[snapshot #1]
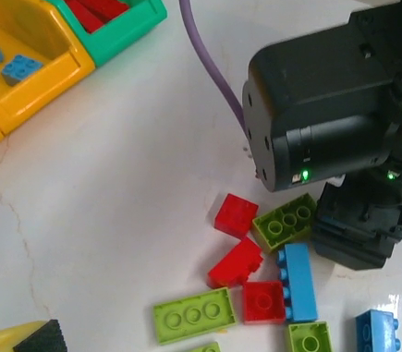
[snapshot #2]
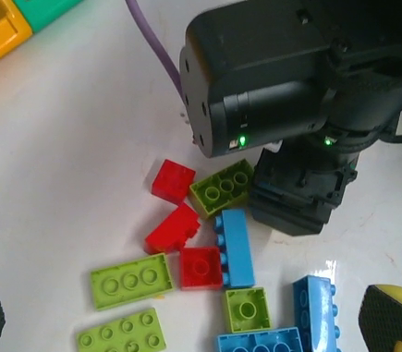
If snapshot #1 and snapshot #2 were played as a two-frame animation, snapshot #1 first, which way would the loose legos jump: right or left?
left
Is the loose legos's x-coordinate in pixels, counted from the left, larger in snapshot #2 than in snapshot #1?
no
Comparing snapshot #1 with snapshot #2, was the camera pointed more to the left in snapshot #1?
yes
